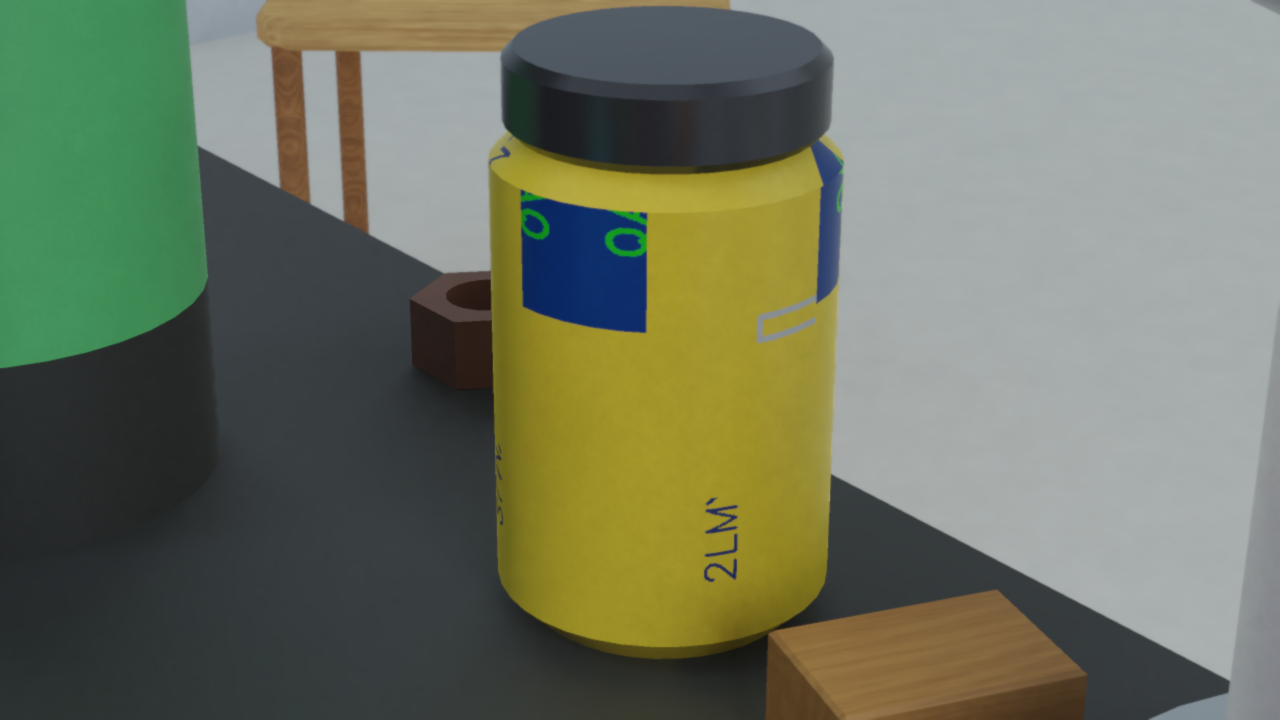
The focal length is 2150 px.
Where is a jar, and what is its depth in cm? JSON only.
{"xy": [664, 325], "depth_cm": 35.4}
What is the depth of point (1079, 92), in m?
3.417
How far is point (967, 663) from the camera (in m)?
0.334
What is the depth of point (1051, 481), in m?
2.125
